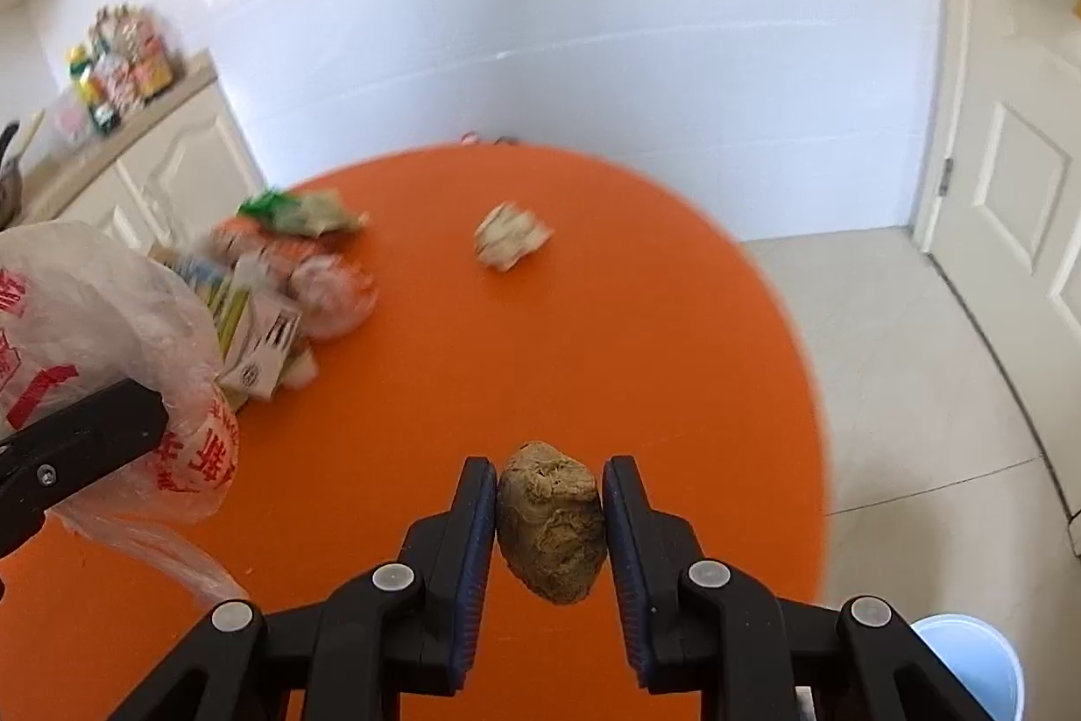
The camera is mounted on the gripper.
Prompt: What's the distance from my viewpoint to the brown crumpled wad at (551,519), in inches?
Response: 4 inches.

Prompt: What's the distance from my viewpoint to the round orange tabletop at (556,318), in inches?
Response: 10 inches.

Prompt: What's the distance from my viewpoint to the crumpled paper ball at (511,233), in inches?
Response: 11 inches.

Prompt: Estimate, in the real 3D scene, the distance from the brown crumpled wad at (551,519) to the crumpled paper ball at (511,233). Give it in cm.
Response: 19 centimetres.

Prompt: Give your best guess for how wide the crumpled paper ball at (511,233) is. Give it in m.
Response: 0.04 metres.

